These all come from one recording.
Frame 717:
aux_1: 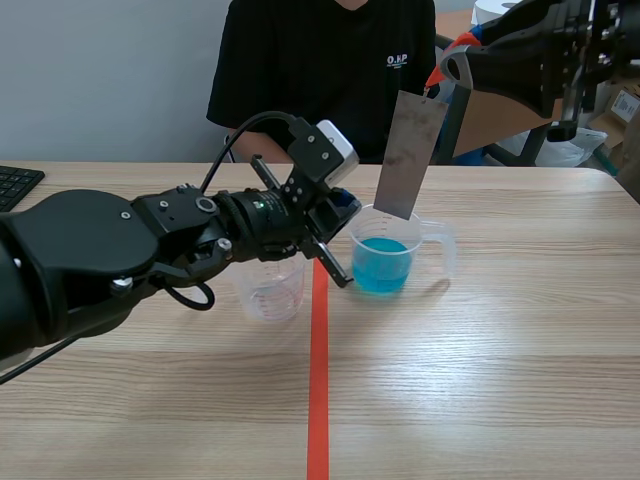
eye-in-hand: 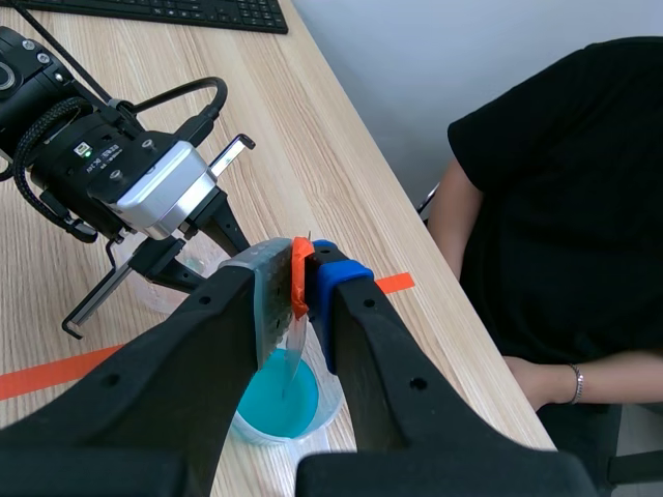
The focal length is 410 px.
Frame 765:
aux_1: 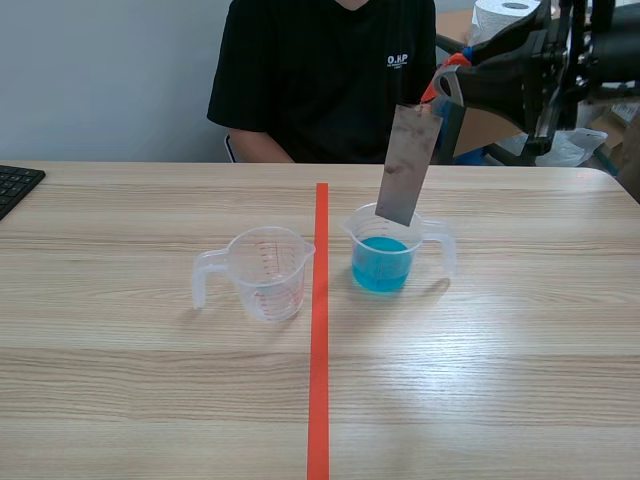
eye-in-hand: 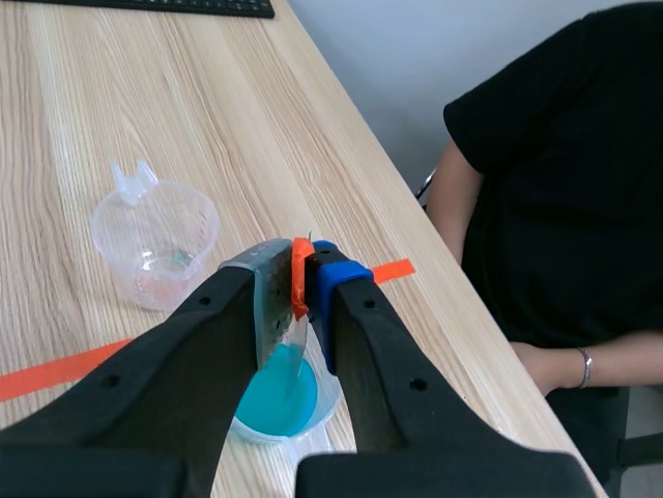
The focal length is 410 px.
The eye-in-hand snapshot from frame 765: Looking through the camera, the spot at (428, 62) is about 0.807 m away.
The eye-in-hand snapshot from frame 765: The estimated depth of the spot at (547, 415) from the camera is 0.423 m.
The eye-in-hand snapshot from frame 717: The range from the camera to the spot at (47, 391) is 0.321 m.
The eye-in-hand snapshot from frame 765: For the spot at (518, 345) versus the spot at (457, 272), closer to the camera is the spot at (457, 272).
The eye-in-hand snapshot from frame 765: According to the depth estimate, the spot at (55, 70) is 0.483 m from the camera.
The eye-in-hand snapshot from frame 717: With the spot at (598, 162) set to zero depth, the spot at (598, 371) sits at 0.097 m.
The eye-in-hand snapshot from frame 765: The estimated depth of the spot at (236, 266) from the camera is 0.105 m.
